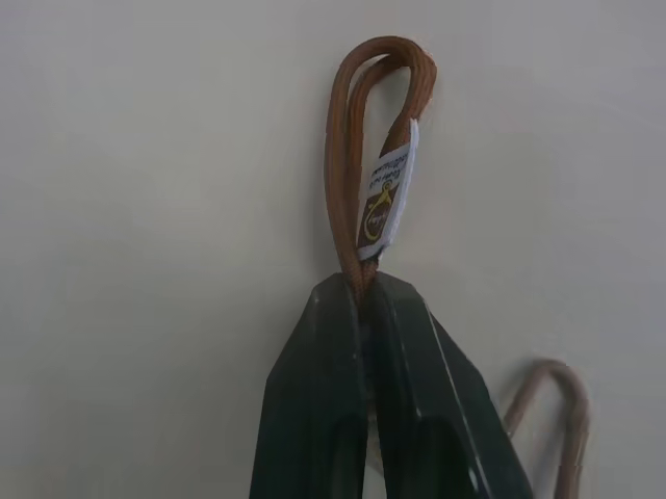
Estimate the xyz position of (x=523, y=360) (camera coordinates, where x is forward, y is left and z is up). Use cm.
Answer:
(9.9, -4.6, -2.7)

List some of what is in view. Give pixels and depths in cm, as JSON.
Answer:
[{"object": "brown strap", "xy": [343, 135], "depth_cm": 10.4}]

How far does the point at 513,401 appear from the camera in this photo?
0.097 m

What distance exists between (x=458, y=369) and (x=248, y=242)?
2.60 inches

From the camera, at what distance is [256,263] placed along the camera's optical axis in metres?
0.109

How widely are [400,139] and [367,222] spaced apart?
0.022 meters

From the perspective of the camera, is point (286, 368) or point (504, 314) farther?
point (504, 314)

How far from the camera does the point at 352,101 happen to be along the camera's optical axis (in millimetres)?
108

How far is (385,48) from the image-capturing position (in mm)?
108

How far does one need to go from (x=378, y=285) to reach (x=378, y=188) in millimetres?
26

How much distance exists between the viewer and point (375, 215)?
9.3 centimetres

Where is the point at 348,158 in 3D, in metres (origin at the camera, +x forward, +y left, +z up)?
(0.103, -0.004, 0.023)

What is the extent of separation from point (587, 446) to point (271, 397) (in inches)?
2.92

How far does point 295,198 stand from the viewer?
112mm

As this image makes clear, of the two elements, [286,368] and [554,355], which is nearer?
[286,368]

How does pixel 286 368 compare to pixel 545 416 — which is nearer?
pixel 286 368

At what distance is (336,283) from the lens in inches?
3.20

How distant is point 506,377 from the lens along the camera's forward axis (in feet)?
0.321
